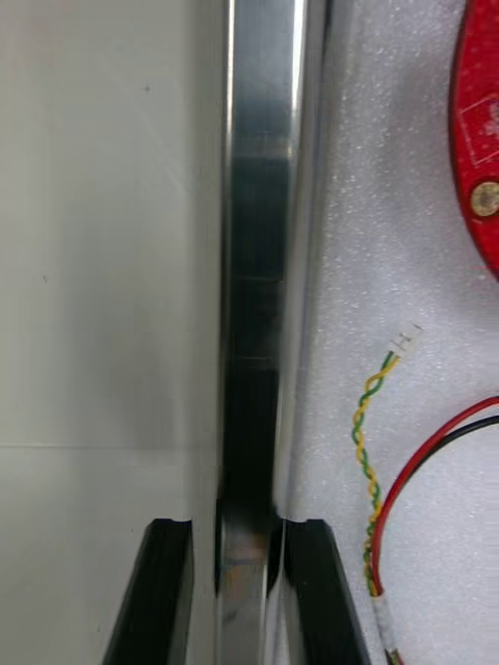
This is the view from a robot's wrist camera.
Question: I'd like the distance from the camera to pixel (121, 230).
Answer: 3.6 in

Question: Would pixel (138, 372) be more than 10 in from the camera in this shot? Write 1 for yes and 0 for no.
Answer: 0

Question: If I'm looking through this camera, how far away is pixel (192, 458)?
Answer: 4.5 in

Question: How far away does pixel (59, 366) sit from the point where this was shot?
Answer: 4.1 in

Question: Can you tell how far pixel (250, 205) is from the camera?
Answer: 2.7 in

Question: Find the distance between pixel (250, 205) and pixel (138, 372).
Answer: 2.2 in

